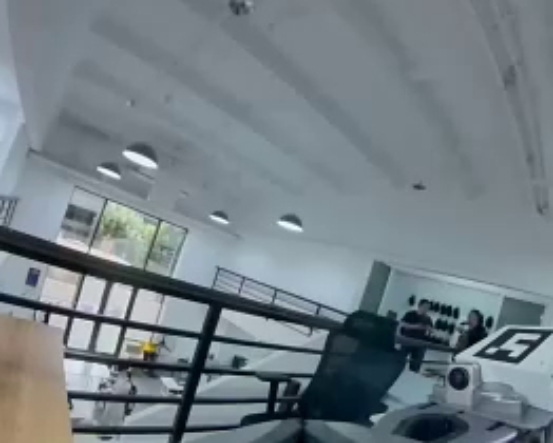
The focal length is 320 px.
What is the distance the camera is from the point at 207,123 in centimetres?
542.0

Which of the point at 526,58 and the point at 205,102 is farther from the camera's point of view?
the point at 205,102

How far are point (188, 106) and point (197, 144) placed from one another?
1.140m

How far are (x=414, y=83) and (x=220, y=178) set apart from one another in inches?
189.56

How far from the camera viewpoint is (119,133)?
6.405 m

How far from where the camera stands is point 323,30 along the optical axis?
3.022m

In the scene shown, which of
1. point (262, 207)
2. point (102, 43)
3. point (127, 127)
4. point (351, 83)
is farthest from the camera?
point (262, 207)

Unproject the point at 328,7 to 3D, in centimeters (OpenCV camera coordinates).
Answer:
(44.4, -200.7, 272.7)

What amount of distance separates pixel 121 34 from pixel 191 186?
3.853 metres

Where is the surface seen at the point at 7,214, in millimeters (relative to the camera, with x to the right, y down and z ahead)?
(-5542, -318, 5641)

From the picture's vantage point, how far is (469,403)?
18.2cm

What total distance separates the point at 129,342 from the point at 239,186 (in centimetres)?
486.2

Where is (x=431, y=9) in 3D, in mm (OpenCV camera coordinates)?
(1232, -1802, 2279)

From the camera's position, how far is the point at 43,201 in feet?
20.589

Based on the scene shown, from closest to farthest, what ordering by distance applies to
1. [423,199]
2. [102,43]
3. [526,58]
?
[526,58] < [102,43] < [423,199]

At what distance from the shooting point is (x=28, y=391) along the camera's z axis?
21.33 inches

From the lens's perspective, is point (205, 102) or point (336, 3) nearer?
point (336, 3)

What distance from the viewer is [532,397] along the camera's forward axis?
6.05 inches

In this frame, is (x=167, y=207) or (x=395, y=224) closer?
(x=395, y=224)

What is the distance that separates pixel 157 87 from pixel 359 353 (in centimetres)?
479.1

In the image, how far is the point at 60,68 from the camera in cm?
430.6

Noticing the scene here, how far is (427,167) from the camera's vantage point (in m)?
4.554

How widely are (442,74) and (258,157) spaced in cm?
369.8
